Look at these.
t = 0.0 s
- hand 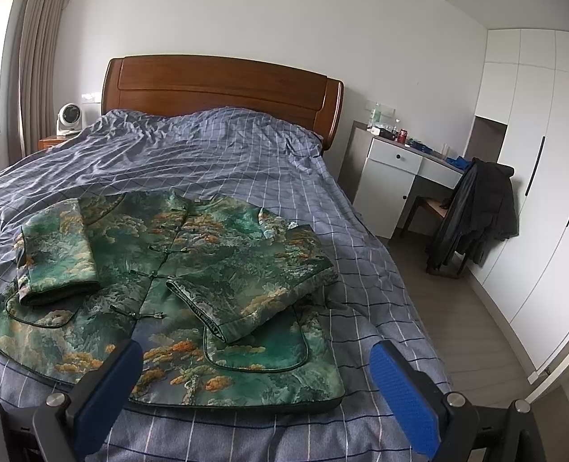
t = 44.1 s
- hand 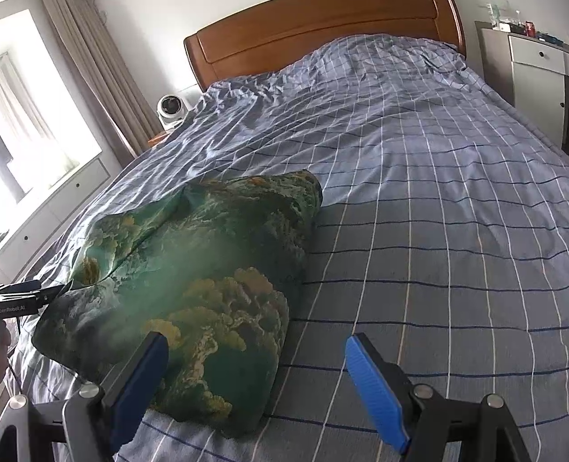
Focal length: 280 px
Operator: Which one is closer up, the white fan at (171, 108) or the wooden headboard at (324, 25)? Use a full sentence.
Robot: For the white fan at (171, 108) versus the wooden headboard at (324, 25), closer to the camera is the wooden headboard.
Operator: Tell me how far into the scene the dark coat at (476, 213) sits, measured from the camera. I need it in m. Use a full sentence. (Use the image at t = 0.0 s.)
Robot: The estimated depth of the dark coat at (476, 213) from the camera is 1.50 metres.
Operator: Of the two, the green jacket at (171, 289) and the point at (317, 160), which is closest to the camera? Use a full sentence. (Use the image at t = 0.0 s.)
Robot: When the green jacket at (171, 289) and the point at (317, 160) are compared by distance to the camera, the closer is the green jacket at (171, 289).
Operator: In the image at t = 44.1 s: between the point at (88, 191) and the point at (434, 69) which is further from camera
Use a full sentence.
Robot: Ranking the point at (88, 191) and the point at (434, 69) by depth, the farther comes out as the point at (88, 191).
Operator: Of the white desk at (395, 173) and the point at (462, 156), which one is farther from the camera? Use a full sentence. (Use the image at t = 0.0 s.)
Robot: Looking at the point at (462, 156) and the white desk at (395, 173), the one further back is the point at (462, 156).
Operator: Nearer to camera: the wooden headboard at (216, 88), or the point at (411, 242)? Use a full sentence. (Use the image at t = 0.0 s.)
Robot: Between the wooden headboard at (216, 88) and the point at (411, 242), the one that comes first in depth is the wooden headboard at (216, 88).
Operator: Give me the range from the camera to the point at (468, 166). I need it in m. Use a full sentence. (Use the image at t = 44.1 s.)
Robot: The z-distance from the camera to the point at (468, 166) is 0.39 metres.
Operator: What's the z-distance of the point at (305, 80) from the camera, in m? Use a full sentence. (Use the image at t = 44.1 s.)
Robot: From where the picture was taken, the point at (305, 80) is about 1.24 metres away.
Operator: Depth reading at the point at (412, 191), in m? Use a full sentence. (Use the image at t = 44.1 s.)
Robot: Measured from the camera, the point at (412, 191) is 0.39 metres away.
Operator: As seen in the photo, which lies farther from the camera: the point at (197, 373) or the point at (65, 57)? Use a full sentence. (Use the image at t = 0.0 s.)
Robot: Of the point at (197, 373) and the point at (65, 57), the more distant from the viewpoint is the point at (65, 57).
